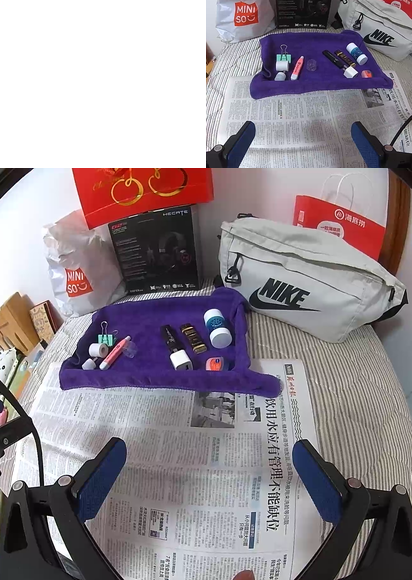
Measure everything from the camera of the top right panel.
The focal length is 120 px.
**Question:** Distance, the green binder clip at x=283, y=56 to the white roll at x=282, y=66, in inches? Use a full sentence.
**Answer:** The estimated distance from the white roll at x=282, y=66 to the green binder clip at x=283, y=56 is 2 inches.

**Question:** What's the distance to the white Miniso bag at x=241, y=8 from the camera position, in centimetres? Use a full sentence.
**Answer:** From the lens, the white Miniso bag at x=241, y=8 is about 29 centimetres away.

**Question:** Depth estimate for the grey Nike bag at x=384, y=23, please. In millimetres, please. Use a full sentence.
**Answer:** The range from the camera to the grey Nike bag at x=384, y=23 is 351 millimetres.

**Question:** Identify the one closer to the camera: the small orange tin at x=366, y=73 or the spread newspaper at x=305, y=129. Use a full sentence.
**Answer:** Looking at the small orange tin at x=366, y=73 and the spread newspaper at x=305, y=129, the camera sits closer to the spread newspaper.

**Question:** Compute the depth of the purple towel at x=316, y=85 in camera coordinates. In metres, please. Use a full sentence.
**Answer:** The depth of the purple towel at x=316, y=85 is 0.28 metres.

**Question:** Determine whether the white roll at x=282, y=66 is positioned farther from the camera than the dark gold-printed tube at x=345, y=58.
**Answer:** No.

